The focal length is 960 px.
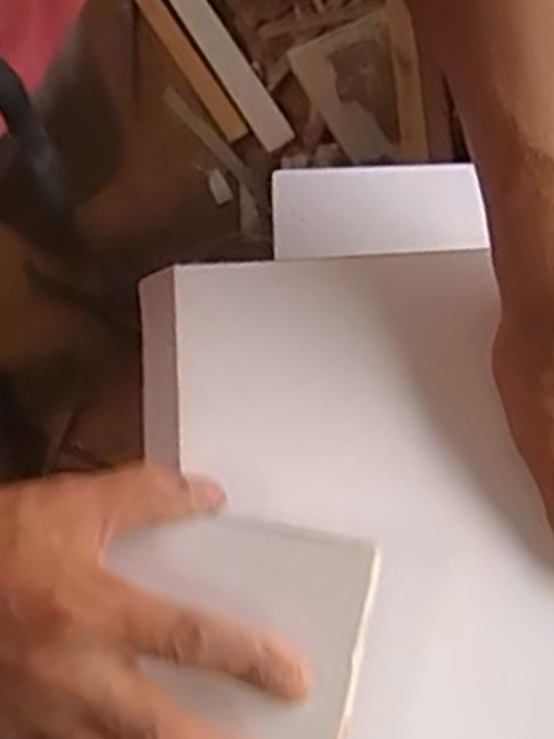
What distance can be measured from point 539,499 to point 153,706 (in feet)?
0.551

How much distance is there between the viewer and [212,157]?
132.6 cm

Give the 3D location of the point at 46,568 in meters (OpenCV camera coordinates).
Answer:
(-0.078, 0.068, 0.314)

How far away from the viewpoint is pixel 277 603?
0.336 m

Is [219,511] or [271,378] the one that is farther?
[271,378]

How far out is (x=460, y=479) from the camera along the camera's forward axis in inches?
15.05

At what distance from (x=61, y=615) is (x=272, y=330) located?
153 mm

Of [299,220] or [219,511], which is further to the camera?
[299,220]

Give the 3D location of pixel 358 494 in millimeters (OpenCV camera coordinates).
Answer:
(32, 51, 385)

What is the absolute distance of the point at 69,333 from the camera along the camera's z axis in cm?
129.6

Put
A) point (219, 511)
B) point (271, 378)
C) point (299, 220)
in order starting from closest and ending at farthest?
point (219, 511) < point (271, 378) < point (299, 220)

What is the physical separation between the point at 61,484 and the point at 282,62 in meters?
1.102

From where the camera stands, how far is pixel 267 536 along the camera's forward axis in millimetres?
346

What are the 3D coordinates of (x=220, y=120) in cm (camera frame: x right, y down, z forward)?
(-8.0, -33.5, 133.8)

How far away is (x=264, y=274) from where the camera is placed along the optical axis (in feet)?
1.336

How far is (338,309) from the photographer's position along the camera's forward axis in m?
0.405

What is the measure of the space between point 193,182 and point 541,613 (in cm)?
104.1

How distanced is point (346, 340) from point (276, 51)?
1.033 m

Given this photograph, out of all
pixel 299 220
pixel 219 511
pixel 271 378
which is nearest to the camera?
pixel 219 511

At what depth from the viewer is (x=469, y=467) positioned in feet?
1.258

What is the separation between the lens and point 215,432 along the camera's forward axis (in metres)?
0.389

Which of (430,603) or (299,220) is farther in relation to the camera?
(299,220)

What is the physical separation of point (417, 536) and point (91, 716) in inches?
5.71
